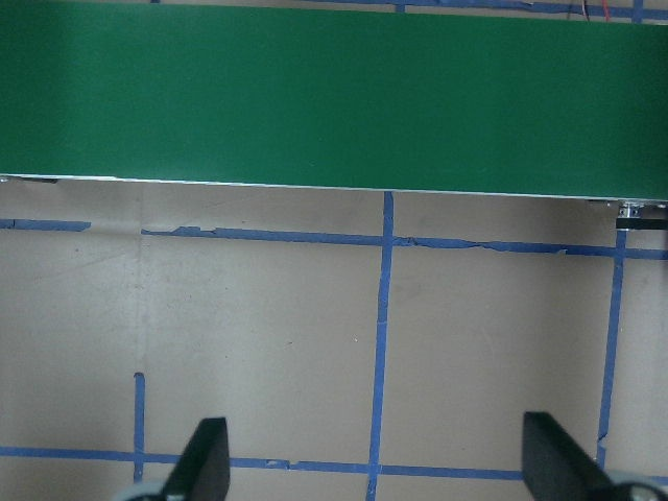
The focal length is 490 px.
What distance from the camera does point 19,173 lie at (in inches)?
16.30

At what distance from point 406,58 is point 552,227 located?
22.6 centimetres

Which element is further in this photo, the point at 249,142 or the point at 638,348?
the point at 638,348

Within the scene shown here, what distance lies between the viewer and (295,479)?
510 mm

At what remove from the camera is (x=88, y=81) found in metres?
0.41

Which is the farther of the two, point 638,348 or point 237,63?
point 638,348

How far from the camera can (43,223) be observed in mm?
492

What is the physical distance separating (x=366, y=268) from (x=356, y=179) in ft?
0.37

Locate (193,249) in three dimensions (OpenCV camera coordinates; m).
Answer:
(-0.145, -0.001, 0.494)

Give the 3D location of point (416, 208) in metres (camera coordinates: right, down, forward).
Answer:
(0.082, -0.043, 0.491)

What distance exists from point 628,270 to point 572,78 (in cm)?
21.1

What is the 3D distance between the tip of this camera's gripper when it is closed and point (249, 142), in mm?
308

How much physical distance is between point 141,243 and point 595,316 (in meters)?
0.47

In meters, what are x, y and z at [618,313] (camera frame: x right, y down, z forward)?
(0.290, 0.065, 0.498)

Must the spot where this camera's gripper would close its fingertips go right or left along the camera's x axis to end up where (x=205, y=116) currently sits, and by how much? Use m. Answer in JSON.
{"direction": "left", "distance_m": 0.123}

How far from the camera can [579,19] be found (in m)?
0.48

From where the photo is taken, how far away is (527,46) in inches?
16.20

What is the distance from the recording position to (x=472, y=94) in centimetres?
41.4

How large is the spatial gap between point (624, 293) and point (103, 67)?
53.9cm

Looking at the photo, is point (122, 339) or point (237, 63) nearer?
point (237, 63)

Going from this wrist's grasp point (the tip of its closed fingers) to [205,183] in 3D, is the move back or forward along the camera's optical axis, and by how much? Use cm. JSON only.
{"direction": "forward", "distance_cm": 25.7}

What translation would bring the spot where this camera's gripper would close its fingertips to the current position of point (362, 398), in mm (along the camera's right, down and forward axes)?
(16, 96, 344)

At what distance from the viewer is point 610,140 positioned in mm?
416

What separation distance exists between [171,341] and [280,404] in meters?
0.13

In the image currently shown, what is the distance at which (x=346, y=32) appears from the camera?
412 mm
